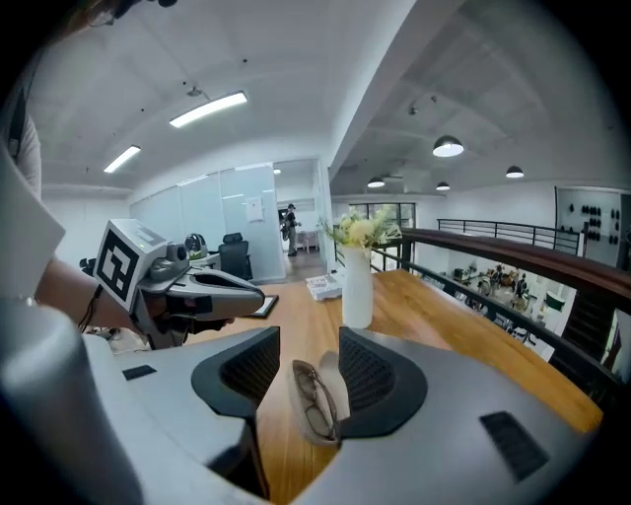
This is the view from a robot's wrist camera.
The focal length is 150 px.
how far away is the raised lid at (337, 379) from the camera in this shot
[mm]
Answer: Around 255 millimeters.
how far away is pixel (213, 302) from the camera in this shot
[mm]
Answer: Around 120 millimeters.
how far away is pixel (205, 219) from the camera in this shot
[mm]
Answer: Around 2729 millimeters.
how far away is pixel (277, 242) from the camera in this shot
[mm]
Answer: Around 2938 millimeters.
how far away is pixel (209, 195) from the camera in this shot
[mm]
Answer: Around 2641 millimeters.
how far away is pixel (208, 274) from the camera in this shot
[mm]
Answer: Around 165 millimeters.
